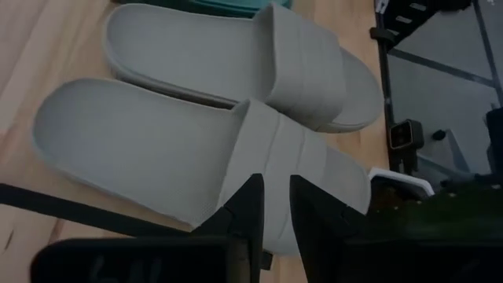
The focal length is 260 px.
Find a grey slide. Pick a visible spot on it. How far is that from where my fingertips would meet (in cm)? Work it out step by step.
Where the fingertips would meet: pixel (276, 189), depth ~ 11.0 cm
Grey slide: pixel (208, 59), depth ~ 22.7 cm
Ahead = object depth - fingertip depth = 22.7 - 11.0 = 11.7 cm
Right of the fingertips ~ -5.0 cm
Down from the fingertips ~ -9.5 cm
Distance = sqrt(ahead**2 + right**2 + down**2) = sqrt(11.7**2 + (-5.0)**2 + (-9.5)**2) = 15.9 cm
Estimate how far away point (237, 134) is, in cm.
17.5
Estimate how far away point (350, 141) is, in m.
0.445
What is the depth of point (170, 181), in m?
0.183
